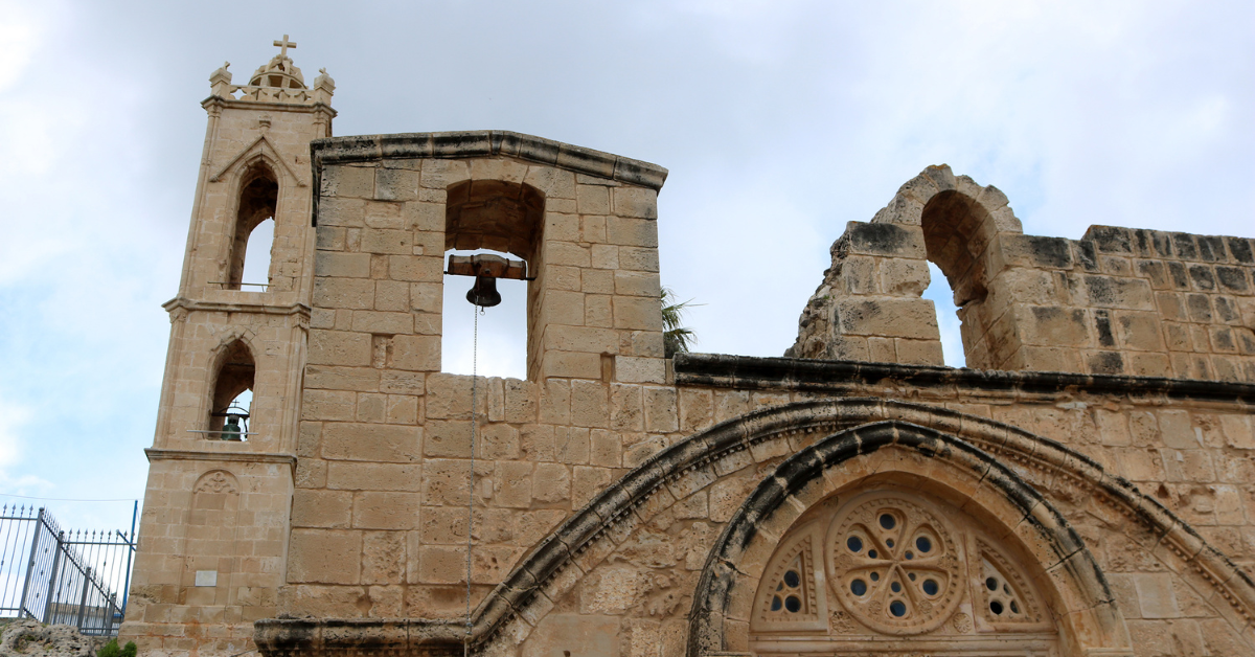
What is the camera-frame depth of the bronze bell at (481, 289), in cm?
619.1
